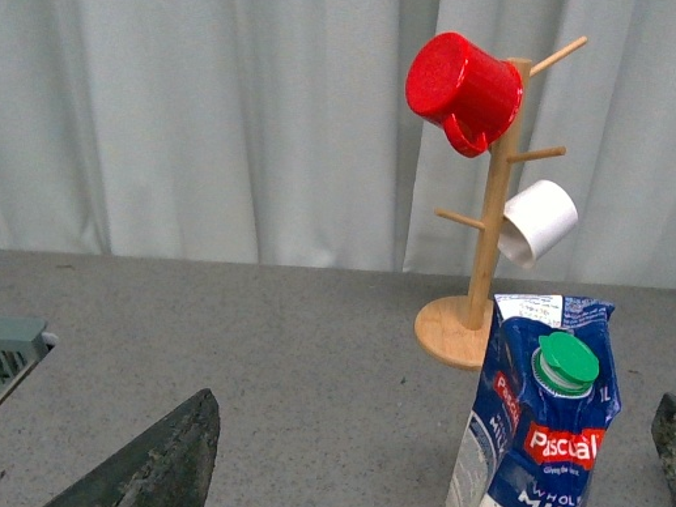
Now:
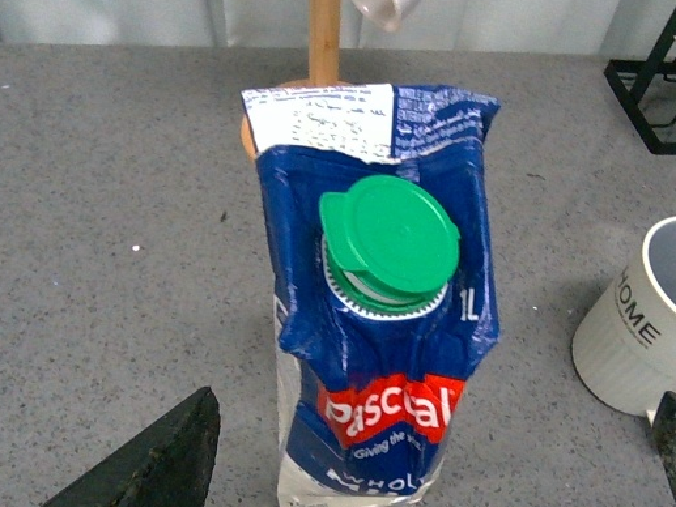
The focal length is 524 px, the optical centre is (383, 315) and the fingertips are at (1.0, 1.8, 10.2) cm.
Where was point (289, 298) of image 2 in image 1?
[522, 378]
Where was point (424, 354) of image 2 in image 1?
[581, 419]
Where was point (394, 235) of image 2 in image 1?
[570, 355]
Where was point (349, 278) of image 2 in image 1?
[547, 375]
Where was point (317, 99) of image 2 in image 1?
[528, 303]
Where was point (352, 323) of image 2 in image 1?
[547, 397]
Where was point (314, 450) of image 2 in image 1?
[514, 477]
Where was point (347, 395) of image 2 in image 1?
[545, 429]
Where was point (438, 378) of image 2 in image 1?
[590, 429]
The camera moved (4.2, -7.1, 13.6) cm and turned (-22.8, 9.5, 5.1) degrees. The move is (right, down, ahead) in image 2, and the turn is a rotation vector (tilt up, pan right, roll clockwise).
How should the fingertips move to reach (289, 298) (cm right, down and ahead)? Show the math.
In image 1: (522, 378)
Lens distortion: small
Without the rotation = (522, 378) rotated by (22.8, -9.5, -5.1) degrees = (430, 157)
Parallax in x = 430 - 289 = 141 px
Pixels from centre = 430 - 383 = 47 px
Depth = (focal length * move right - pixels from centre * move ahead) / parallax = (524 * 4.2 - 47 * 13.6) / 141 = (2200.8 - 639.2) / 141 = 1561.6 / 141 = 11.1 cm
Right of the camera = (x - centre x) * depth / focal length = (289 - 383) * 11.1 / 524 = -2.0 cm
Down from the camera = (y - centre y) * depth / focal length = (298 - 315) * 11.1 / 524 = -0.4 cm
Offset = (right, down, depth) - fingertips = (-2.0, -0.4, 11.1) - (1.0, 1.8, 10.2) = (-3.0, -2.2, 0.9) cm
Between the fingers? no
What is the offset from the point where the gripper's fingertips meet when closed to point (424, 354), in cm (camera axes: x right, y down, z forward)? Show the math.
In image 1: (581, 419)
Lens distortion: small
Without the rotation = (581, 419) rotated by (22.8, -9.5, -5.1) degrees = (486, 194)
Parallax in y = 194 - 354 = -160 px
Pixels from centre = 194 - 315 = -121 px
Depth = (focal length * move down - pixels from centre * move ahead) / parallax = (524 * (-7.1) - (-121) * 13.6) / (-160) = (-3720.4 - (-1645.6)) / (-160) = -2074.8 / (-160) = 13.0 cm
Right of the camera = (x - centre x) * depth / focal length = (424 - 383) * 13.0 / 524 = 1.0 cm
Down from the camera = (y - centre y) * depth / focal length = (354 - 315) * 13.0 / 524 = 1.0 cm
Offset = (right, down, depth) - fingertips = (1.0, 1.0, 13.0) - (1.0, 1.8, 10.2) = (0.0, -0.8, 2.8) cm
Between the fingers? no
